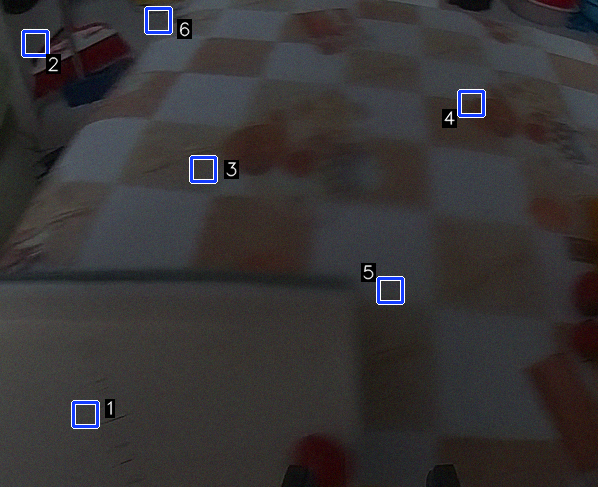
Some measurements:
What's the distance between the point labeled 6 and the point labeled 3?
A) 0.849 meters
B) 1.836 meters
B)
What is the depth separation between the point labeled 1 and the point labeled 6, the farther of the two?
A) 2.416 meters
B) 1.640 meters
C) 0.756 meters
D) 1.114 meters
B)
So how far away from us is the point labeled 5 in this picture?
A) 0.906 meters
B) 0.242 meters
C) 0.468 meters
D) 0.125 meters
B)
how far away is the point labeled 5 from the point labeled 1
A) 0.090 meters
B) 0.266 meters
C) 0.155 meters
C)
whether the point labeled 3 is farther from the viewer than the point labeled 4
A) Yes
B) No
B)
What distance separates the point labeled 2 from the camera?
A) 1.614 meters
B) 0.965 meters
A)
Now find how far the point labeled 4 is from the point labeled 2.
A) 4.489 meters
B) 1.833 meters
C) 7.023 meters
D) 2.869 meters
B)
